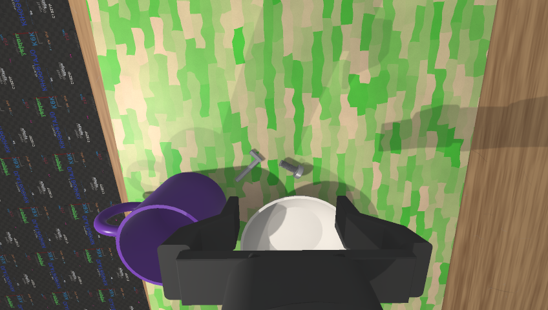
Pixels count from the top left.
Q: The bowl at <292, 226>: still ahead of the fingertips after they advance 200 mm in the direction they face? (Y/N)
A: N
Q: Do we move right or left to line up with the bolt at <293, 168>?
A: right
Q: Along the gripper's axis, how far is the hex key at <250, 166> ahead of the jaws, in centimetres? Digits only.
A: 12.3
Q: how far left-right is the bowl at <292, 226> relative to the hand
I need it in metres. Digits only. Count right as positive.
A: 0.015
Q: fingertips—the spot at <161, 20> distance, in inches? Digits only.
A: 8.7
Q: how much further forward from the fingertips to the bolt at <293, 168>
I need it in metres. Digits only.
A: 0.118
